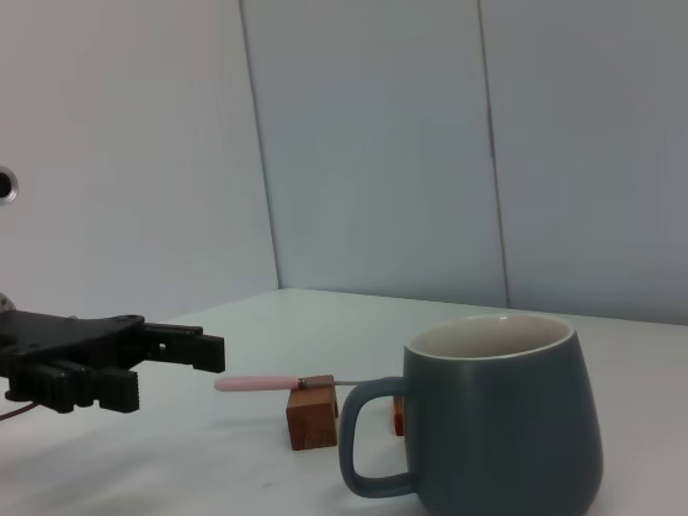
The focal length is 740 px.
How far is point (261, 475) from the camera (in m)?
0.45
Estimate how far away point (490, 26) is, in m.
0.73
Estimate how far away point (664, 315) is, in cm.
66.7
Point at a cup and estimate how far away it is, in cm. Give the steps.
Location: (504, 440)
Edges: (340, 443), (598, 418)
Span in pixels = √((598 - 340)² + (443 - 418)²) = 259 px
Actual span ≈ 12.0 cm
Depth = focal length × actual span / span in pixels = 740 × 12.0 / 259 = 34.3 cm
